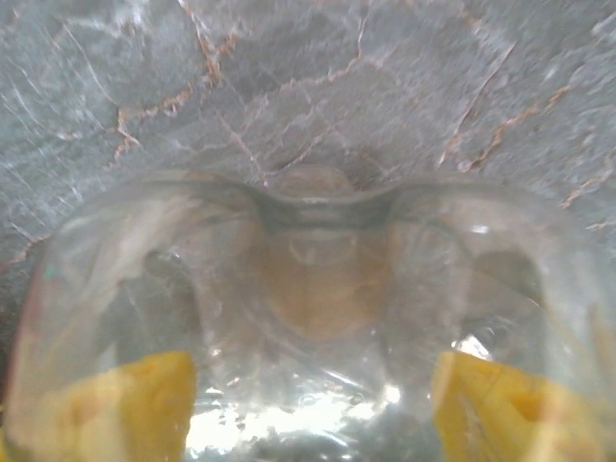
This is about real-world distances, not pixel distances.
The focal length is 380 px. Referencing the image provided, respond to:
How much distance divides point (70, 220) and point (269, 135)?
63 millimetres

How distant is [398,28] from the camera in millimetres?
98

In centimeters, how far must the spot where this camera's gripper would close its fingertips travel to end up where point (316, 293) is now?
2.0

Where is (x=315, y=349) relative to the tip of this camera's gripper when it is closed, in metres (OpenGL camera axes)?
(0.001, 0.001, -0.012)

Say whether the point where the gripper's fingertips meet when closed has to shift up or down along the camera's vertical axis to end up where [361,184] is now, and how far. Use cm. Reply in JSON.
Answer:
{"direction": "up", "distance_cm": 4.7}

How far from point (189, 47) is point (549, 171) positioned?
0.338 feet

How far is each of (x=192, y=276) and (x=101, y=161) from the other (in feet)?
0.136

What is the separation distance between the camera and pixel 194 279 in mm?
106

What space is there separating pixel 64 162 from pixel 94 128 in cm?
1.3

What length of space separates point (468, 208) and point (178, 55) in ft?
0.292

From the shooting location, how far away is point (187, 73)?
102mm

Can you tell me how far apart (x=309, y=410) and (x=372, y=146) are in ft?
0.252

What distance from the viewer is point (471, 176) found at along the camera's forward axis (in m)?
0.102

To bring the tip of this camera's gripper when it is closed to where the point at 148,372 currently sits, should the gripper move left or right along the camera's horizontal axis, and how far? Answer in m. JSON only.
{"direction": "left", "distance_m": 0.034}

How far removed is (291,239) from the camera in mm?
104

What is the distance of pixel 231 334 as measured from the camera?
108mm

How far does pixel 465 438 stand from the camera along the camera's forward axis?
6.5cm

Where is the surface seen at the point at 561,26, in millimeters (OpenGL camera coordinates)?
(65, 52, -97)

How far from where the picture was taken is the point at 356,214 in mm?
103

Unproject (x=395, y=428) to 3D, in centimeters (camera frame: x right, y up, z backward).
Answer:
(2.5, -5.9, -11.0)

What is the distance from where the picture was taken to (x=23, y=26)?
0.336 ft

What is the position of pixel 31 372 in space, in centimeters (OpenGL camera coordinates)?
(-8.2, -4.2, -10.8)
